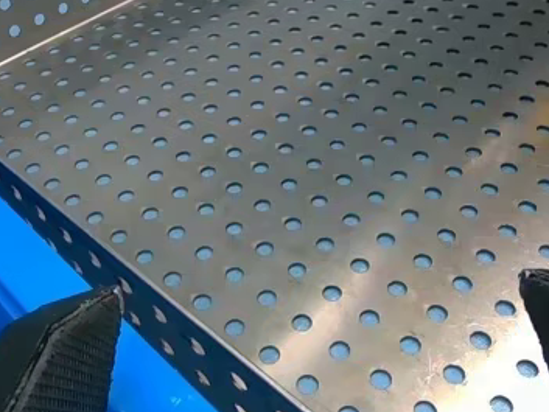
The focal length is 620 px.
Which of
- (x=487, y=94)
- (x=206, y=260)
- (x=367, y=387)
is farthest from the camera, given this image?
(x=487, y=94)

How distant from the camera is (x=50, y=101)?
0.330 metres

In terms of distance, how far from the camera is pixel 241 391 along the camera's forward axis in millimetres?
168

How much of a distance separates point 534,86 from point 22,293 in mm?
274

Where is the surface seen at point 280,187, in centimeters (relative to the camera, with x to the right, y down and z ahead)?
(0.3, -0.8, 27.4)

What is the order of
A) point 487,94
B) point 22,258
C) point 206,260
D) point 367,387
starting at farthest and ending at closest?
point 487,94 → point 206,260 → point 367,387 → point 22,258

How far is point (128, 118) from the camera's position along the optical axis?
31.6 cm

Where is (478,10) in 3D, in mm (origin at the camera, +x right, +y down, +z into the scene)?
(124, -119, 373)

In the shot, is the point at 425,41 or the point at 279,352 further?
the point at 425,41

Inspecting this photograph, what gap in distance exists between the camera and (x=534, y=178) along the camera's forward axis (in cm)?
27.2

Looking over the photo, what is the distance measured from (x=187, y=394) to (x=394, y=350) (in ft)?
0.339

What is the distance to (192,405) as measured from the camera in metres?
0.126

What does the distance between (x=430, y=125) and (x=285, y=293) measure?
123mm

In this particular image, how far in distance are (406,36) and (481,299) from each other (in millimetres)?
186

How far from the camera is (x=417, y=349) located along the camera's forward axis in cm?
21.3

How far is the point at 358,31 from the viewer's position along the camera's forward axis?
361mm

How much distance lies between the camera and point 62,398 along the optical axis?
77 mm

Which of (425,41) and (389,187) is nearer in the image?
(389,187)

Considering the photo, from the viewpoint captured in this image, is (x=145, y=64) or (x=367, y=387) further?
(x=145, y=64)

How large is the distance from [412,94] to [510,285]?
125mm

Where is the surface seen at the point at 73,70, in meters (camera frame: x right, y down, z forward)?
(-0.115, -0.078, 0.349)

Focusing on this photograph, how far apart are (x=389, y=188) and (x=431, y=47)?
0.119 m

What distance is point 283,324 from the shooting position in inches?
8.71
